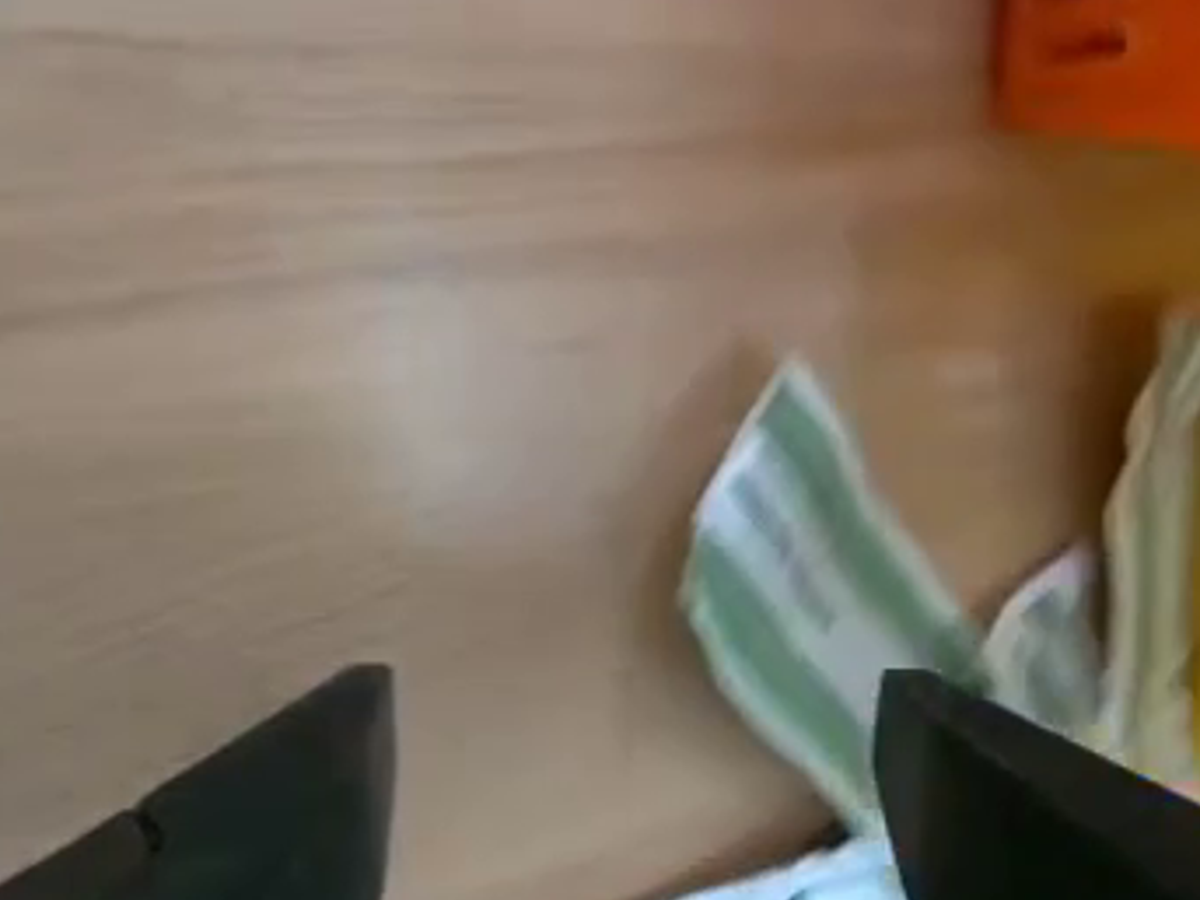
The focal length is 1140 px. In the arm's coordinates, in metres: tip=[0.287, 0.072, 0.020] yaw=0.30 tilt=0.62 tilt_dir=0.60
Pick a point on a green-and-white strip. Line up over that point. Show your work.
Green-and-white strip: pixel (792, 586)
Spot straight below the gripper: (535, 678)
Gap right in the picture ≈ 0.033 m
Gap up in the picture ≈ 0.006 m
Picture right, in the arm's axes = (cos(yaw), sin(yaw)) = (cos(0.30), sin(0.30)) = (0.955, 0.296)
Picture up, in the arm's axes = (-sin(yaw), cos(yaw)) = (-0.296, 0.955)
Move = gap right × picture right + gap up × picture up = 0.033 × (0.955, 0.296) + 0.006 × (-0.296, 0.955) = (0.030, 0.015) m
Goal = tip + move = (0.287, 0.072) + (0.030, 0.015) = (0.317, 0.087) m
Length of the move = √(0.030² + 0.015²) = 0.034 m
Lined up to begin with (within 0.02 m)? 0.034 ≥ 0.02, so no
